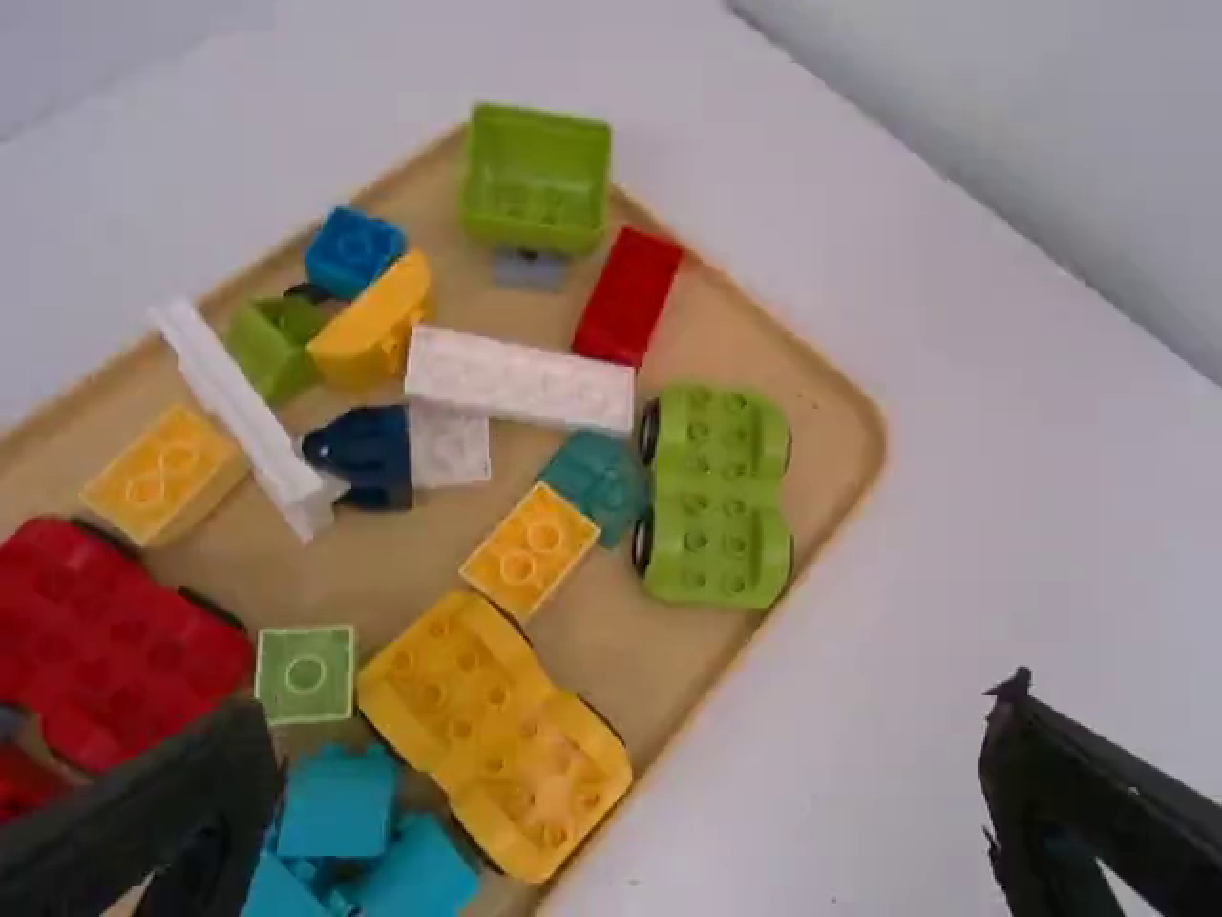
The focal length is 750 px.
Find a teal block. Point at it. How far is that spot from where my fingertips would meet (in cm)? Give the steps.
Where the fingertips would meet: pixel (631, 736), depth ≈ 9.5 cm
Teal block: pixel (594, 482), depth ≈ 31.2 cm
Ahead = object depth − fingertip depth = 31.2 − 9.5 = 21.7 cm
Right of the fingertips ≈ -1.4 cm
Down from the fingertips ≈ -2.8 cm
Total distance = √(ahead² + right² + down²) = √(21.7² + (-1.4)² + (-2.8)²) = 21.9 cm
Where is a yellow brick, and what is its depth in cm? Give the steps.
Pixel: (529, 551)
Edges: (490, 598), (573, 506)
Size in pixels = √((573 − 490)² + (598 − 506)²) = 124 px
Physical size ≈ 4.8 cm
Distance = focal length × physical size ÷ size in pixels = 750 × 4.8 ÷ 124 = 29.0 cm
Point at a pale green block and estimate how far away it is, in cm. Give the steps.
Pixel: (306, 673)
Edges: (254, 677), (353, 674)
Size in pixels = √((353 − 254)² + (677 − 674)²) = 99 px
Physical size ≈ 3.3 cm
Distance = focal length × physical size ÷ size in pixels = 750 × 3.3 ÷ 99 = 25.0 cm
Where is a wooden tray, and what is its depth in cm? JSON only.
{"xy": [841, 444], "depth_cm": 35.3}
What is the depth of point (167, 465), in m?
0.276
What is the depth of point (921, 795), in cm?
30.2
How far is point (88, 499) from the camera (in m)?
0.266
